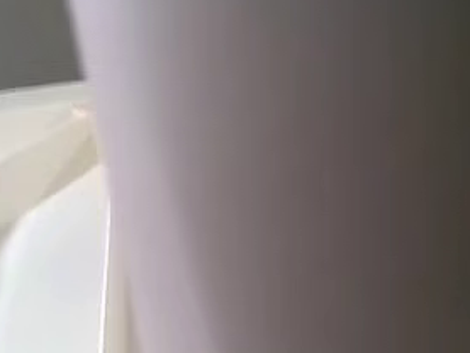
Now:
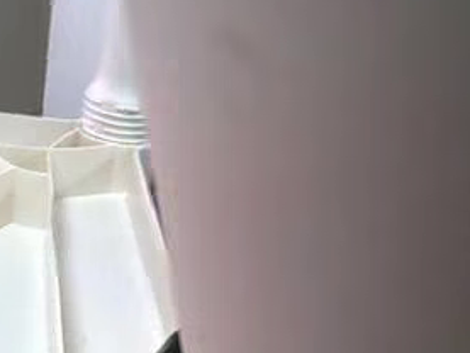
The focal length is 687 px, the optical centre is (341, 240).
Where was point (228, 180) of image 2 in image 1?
out of view
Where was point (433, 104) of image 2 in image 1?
out of view
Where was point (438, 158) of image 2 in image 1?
out of view
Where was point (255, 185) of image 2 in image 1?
out of view
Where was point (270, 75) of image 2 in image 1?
out of view
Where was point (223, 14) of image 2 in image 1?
out of view
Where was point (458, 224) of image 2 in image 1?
out of view
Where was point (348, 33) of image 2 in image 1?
out of view
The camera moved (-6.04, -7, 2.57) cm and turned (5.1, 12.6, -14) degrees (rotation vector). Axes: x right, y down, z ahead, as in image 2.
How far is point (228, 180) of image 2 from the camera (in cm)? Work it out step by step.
Match in image 1: out of view, so can't triangulate
Depth ≈ 5.1 cm
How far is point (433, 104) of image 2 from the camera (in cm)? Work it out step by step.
Match in image 1: out of view, so can't triangulate
Depth ≈ 4.4 cm
